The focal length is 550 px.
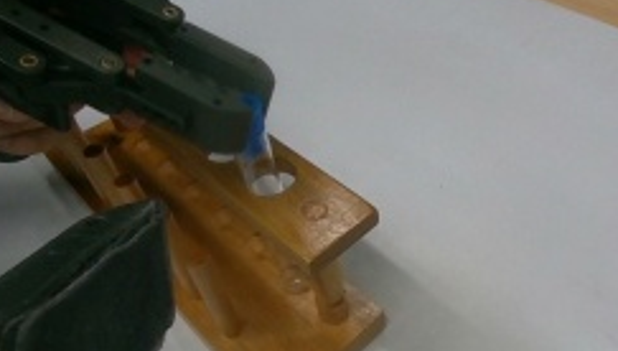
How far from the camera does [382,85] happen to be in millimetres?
413

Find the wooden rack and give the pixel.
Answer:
(291, 265)

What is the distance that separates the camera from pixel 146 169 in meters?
0.352

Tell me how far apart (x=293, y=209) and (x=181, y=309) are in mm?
98

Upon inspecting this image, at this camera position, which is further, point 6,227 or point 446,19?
point 446,19

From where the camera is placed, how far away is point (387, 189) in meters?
0.334

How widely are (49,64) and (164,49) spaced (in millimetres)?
42

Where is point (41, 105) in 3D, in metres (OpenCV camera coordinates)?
(-0.085, -0.022, 0.191)

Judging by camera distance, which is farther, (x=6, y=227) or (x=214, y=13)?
(x=214, y=13)

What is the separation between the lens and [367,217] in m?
0.207

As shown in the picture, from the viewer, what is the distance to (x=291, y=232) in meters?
0.207

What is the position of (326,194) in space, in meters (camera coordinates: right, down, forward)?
(0.008, 0.008, 0.218)

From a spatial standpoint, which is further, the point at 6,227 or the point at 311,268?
the point at 6,227

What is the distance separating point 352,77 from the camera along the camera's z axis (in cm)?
42.5

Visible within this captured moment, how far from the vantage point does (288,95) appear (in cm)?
41.8

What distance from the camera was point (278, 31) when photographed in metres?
0.489

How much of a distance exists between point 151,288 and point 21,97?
135mm

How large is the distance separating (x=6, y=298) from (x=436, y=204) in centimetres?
27.9
